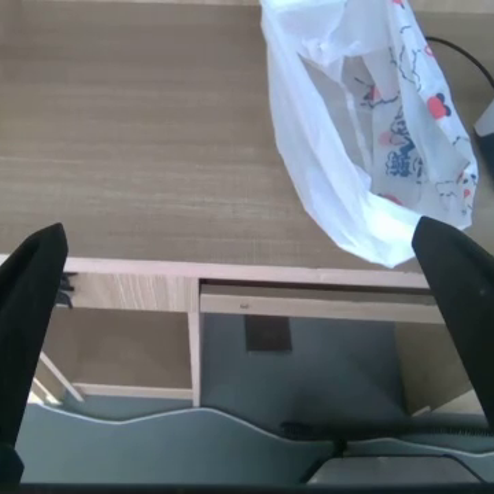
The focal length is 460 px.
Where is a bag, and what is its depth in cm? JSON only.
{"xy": [371, 135], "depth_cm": 53.0}
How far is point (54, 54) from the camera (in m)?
0.618
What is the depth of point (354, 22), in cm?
53.6
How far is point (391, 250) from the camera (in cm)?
39.2
